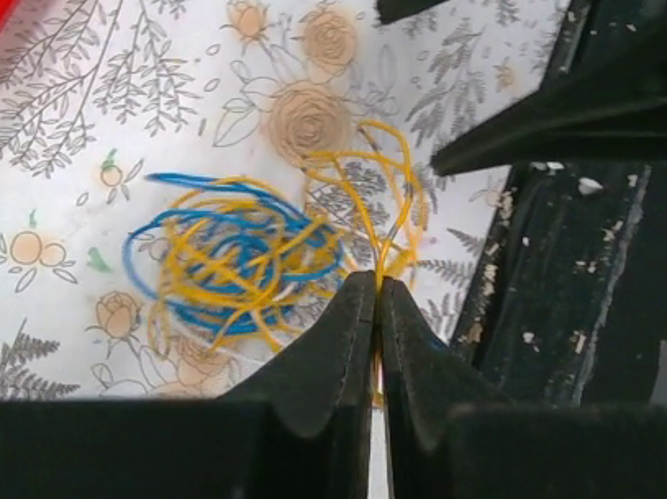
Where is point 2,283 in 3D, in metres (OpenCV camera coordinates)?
(-0.130, 0.013, 0.263)

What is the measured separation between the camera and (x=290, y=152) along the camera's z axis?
29.5cm

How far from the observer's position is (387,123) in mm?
309

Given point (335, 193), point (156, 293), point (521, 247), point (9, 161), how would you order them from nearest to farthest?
point (9, 161) → point (156, 293) → point (335, 193) → point (521, 247)

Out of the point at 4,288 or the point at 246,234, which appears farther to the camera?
the point at 246,234

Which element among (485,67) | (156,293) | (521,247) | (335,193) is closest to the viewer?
(156,293)

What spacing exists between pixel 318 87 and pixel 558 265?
0.17 metres

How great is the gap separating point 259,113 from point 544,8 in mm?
168

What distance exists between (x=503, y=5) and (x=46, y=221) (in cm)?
24.3

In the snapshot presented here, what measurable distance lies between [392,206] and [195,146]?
0.10 m

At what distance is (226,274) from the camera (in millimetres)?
290

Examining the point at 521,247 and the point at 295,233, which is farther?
the point at 521,247

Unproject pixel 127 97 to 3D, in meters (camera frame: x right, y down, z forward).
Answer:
(-0.086, -0.064, 0.272)

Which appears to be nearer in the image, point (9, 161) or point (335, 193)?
point (9, 161)

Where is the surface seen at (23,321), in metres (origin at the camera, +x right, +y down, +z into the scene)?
(-0.123, 0.028, 0.267)

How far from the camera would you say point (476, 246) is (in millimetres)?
330

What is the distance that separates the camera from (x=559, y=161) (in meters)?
0.19

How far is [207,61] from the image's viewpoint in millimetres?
280

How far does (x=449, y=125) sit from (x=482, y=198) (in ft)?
0.14

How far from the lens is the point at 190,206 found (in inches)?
11.15

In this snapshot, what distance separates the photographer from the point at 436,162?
193 mm

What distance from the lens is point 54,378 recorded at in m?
0.27
